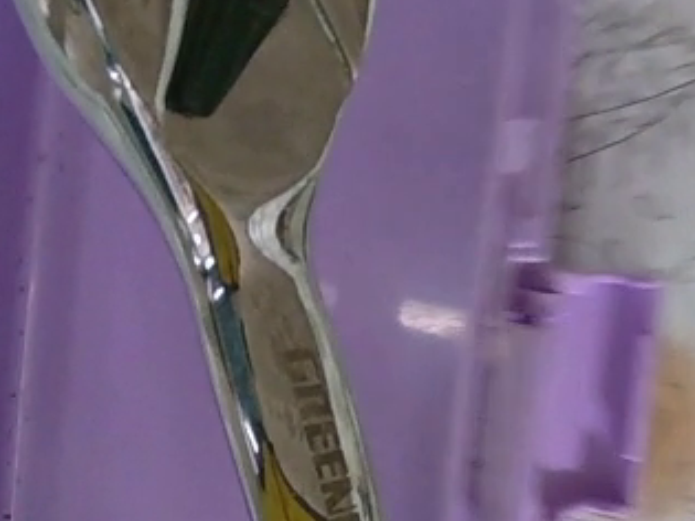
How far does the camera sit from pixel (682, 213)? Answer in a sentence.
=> In camera coordinates, pixel (682, 213) has a depth of 0.179 m.
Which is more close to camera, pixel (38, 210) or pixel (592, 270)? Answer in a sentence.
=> Checking pixel (38, 210) against pixel (592, 270), the one with less depth is pixel (592, 270).
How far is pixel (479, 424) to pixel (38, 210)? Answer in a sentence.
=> The segment joining pixel (479, 424) and pixel (38, 210) has a length of 0.128 m.
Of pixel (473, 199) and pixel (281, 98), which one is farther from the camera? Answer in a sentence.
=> Given pixel (281, 98) and pixel (473, 199), the farther one from the lens is pixel (473, 199).
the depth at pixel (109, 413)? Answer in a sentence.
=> Pixel (109, 413) has a depth from the camera of 0.226 m.
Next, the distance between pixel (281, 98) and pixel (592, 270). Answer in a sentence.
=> The actual distance between pixel (281, 98) and pixel (592, 270) is close to 0.132 m.
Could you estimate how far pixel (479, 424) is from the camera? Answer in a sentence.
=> The depth of pixel (479, 424) is 0.190 m.
